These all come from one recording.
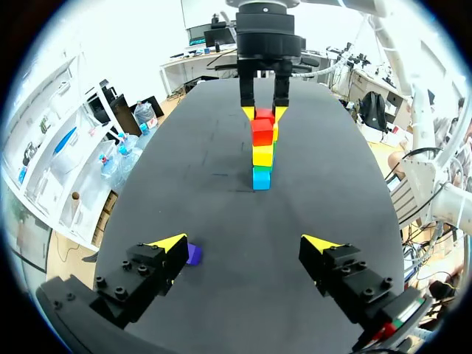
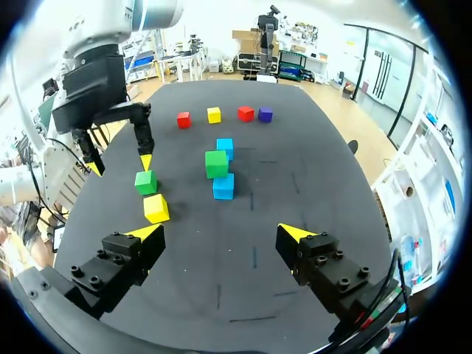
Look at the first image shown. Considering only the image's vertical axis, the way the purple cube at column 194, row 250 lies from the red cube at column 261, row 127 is down.
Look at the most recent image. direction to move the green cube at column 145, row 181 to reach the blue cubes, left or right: right
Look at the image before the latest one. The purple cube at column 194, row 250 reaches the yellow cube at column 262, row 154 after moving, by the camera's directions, 102 mm to the right, 143 mm up and 26 mm forward.
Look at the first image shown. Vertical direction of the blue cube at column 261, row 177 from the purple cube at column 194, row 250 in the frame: up
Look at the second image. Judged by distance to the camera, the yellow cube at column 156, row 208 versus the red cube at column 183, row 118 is closer.
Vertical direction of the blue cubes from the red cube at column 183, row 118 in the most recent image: down
